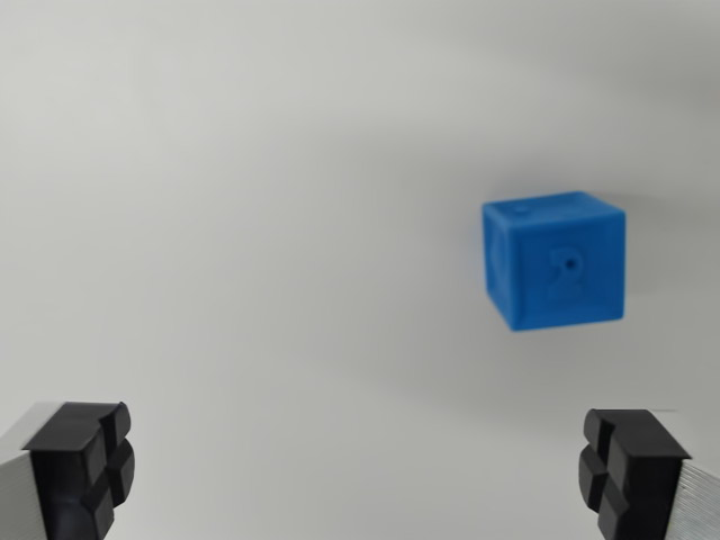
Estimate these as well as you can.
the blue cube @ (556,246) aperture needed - 2.7in
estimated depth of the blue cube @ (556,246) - 10.6in
